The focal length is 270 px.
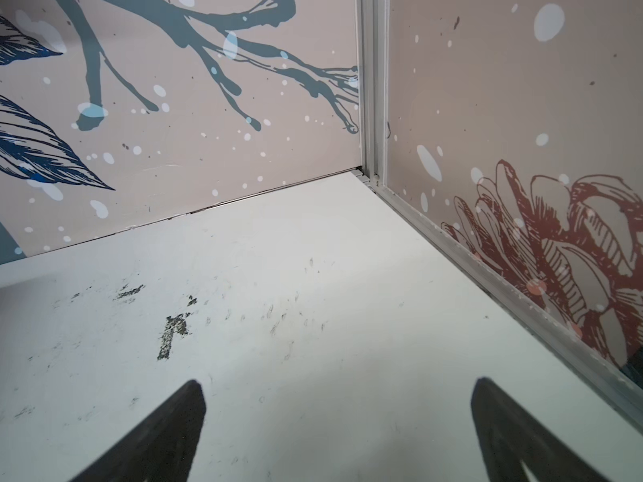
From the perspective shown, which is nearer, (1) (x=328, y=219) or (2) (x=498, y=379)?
(2) (x=498, y=379)

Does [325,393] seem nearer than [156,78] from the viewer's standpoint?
Yes

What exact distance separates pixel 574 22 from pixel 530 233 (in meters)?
0.17

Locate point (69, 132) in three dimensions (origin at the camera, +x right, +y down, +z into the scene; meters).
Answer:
(-0.337, -0.137, 0.386)

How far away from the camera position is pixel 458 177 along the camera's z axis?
340 millimetres

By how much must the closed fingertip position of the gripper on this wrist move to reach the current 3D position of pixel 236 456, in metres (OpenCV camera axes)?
(-0.060, 0.081, 0.086)

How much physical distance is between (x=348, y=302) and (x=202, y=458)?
0.498 feet

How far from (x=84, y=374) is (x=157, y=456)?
23.5 cm

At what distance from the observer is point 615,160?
0.18 metres

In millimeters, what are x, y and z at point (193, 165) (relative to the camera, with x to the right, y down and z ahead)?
(-205, -115, 450)

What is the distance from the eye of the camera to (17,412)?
225mm

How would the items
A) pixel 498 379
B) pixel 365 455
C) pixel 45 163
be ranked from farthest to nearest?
pixel 45 163 > pixel 498 379 > pixel 365 455

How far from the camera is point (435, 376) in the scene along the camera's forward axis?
7.83 inches

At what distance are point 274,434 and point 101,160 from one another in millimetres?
430

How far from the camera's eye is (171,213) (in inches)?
18.66

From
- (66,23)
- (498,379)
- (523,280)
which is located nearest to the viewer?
(498,379)

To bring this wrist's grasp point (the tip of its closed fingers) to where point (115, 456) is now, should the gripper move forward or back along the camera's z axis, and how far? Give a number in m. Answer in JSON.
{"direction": "back", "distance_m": 0.029}

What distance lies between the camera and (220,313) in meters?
0.27

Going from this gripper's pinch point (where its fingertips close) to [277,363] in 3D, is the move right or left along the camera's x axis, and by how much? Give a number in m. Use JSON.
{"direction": "left", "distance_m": 0.040}

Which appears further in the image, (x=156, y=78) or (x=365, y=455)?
(x=156, y=78)

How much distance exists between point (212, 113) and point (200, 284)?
257 mm

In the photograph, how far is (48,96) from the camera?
14.24 inches

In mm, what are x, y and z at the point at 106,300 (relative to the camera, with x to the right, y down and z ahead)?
(-233, 60, 311)

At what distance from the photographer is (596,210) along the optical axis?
0.20m

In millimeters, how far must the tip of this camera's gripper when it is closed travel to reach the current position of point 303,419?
119

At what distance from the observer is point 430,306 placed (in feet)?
0.81

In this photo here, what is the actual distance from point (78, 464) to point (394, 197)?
1.567ft
